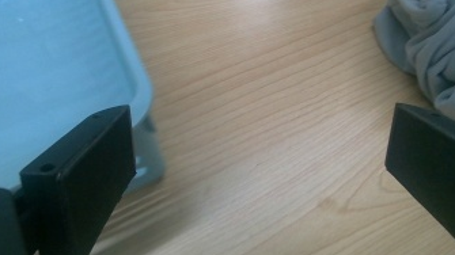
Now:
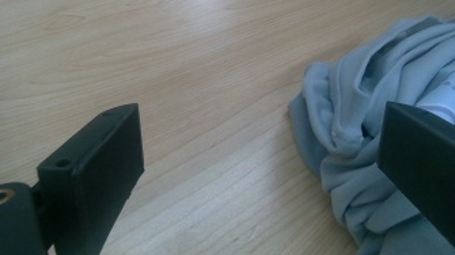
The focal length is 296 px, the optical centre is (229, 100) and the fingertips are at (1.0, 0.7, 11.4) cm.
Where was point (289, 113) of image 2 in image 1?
[374, 26]
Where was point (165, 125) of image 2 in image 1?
[276, 30]
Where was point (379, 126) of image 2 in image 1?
out of view
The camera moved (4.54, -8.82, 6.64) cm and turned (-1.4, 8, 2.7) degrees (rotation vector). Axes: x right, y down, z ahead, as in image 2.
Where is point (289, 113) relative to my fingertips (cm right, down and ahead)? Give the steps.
Same point in image 1: (374, 26)
Lens distortion: small
Without the rotation = (374, 26) rotated by (1.4, -8, -2.7) degrees = (323, 17)
Shift in y = 17 - 113 = -96 px
Pixels from centre = 17 - 100 = -83 px
Depth = (focal length * move down - pixels from centre * move ahead) / shift = (296 * (-8.82) - (-83) * 6.64) / (-96) = (-2610.72 - (-551.12)) / (-96) = -2059.6 / (-96) = 21.5 cm
Right of the camera = (x - centre x) * depth / focal length = (289 - 229) * 21.5 / 296 = 4.4 cm
Down from the camera = (y - centre y) * depth / focal length = (113 - 100) * 21.5 / 296 = 0.9 cm
From the fingertips = (right, down, depth) - fingertips = (4.4, 0.9, 21.5) - (1.0, 0.7, 11.4) = (3.4, 0.2, 10.1) cm
Between the fingers? no
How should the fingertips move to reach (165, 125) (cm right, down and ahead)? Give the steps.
Same point in image 1: (276, 30)
Lens distortion: small
Without the rotation = (276, 30) rotated by (1.4, -8, -2.7) degrees = (231, 22)
Shift in y = 22 - 125 = -103 px
Pixels from centre = 22 - 100 = -78 px
Depth = (focal length * move down - pixels from centre * move ahead) / shift = (296 * (-8.82) - (-78) * 6.64) / (-103) = (-2610.72 - (-517.92)) / (-103) = -2092.8 / (-103) = 20.3 cm
Right of the camera = (x - centre x) * depth / focal length = (165 - 229) * 20.3 / 296 = -4.4 cm
Down from the camera = (y - centre y) * depth / focal length = (125 - 100) * 20.3 / 296 = 1.7 cm
From the fingertips = (right, down, depth) - fingertips = (-4.4, 1.7, 20.3) - (1.0, 0.7, 11.4) = (-5.4, 1.0, 8.9) cm
Between the fingers? no
